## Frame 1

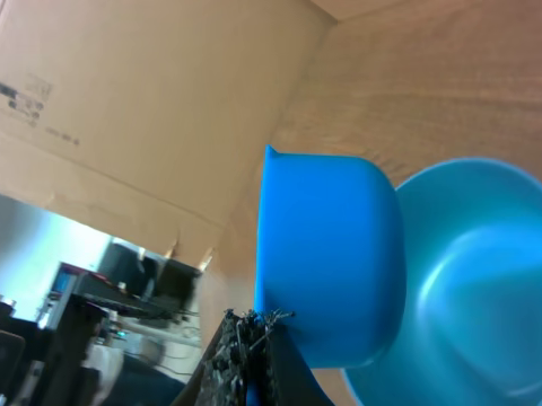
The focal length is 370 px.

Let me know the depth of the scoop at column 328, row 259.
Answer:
~10.7 cm
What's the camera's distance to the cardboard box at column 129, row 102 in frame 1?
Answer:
~89.0 cm
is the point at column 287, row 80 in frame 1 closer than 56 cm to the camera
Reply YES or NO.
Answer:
NO
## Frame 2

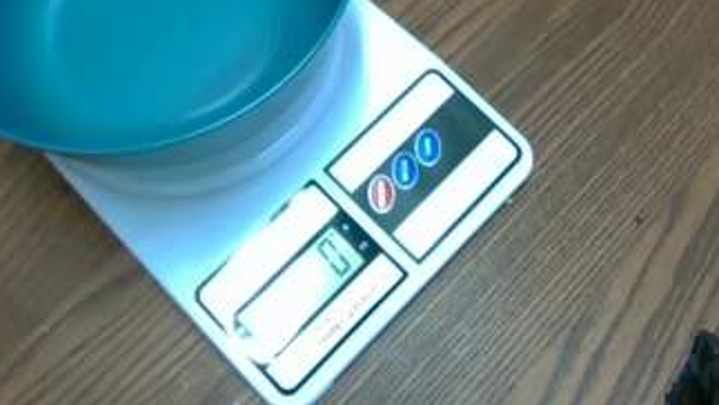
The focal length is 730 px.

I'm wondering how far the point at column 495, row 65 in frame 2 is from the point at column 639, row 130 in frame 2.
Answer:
~7.1 cm
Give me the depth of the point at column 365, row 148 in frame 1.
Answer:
~54.1 cm
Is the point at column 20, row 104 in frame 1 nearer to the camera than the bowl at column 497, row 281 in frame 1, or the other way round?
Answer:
the bowl at column 497, row 281 in frame 1
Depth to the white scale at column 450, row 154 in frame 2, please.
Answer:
~30.9 cm
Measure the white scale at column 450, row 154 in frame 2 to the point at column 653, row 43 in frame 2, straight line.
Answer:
~12.0 cm
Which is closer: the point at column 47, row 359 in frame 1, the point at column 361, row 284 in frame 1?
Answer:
the point at column 361, row 284 in frame 1
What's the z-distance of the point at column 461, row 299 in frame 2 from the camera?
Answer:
~30.8 cm
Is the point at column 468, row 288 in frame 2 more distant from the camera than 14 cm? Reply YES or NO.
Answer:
YES
